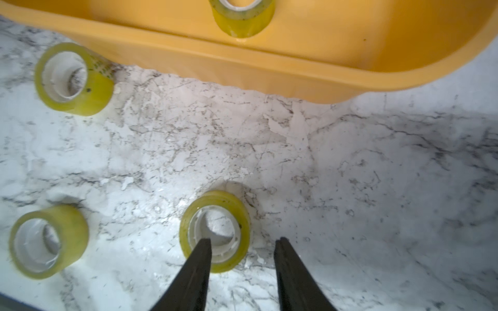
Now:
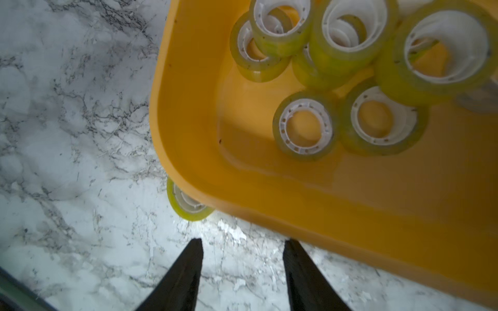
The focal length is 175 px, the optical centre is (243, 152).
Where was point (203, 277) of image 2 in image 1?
[89, 182]
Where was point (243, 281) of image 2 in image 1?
[131, 179]
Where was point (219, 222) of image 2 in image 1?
[106, 122]
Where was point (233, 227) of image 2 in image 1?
[119, 125]
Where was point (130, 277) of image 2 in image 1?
[3, 198]
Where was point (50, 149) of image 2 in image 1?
out of view
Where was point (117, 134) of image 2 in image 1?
out of view
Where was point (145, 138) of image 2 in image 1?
[20, 40]
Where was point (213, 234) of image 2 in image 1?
[98, 135]
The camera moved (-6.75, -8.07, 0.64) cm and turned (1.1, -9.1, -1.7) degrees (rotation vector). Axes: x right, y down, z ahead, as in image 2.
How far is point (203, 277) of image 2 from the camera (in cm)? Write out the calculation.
In image 1: (89, 182)
Lens distortion: small, but non-square pixels can throw off triangulation
Depth by eye ≈ 15.4 cm
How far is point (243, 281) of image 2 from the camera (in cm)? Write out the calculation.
In image 1: (131, 179)
Lens distortion: small, but non-square pixels can throw off triangulation
Depth by eye ≈ 14.6 cm
